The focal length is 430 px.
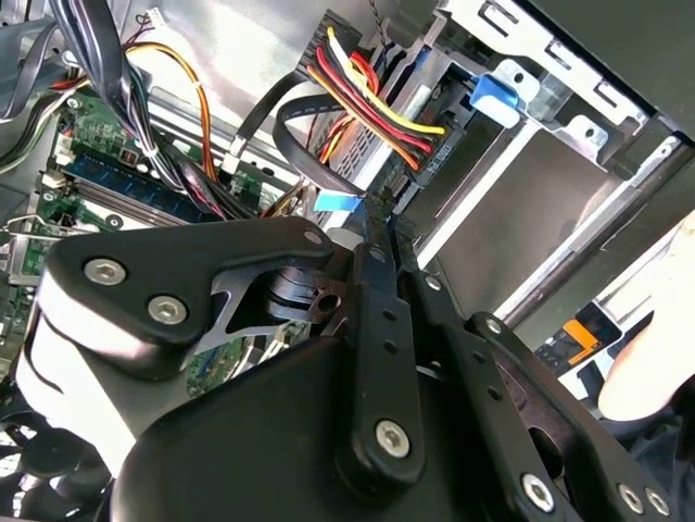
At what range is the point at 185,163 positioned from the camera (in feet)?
0.78

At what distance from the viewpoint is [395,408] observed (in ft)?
0.23

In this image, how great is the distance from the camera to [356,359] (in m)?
0.08

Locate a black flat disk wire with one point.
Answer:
(299,109)

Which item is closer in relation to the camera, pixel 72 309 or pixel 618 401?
pixel 72 309

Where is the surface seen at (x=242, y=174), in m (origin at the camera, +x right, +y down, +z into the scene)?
(-0.072, -0.059, 0.303)

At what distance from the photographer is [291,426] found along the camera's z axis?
67mm

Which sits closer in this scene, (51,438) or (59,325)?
(59,325)

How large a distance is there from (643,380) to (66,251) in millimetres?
656

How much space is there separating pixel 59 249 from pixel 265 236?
0.04 meters

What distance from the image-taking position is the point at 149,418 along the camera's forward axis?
6.6cm

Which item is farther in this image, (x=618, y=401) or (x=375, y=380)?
(x=618, y=401)

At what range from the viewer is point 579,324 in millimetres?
427

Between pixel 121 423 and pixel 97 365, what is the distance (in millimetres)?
11

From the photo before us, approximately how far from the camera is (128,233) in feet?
0.27

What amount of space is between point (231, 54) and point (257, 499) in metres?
0.28

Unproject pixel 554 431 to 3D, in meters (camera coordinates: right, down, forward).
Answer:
(0.045, 0.037, 0.093)

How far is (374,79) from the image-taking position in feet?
0.64
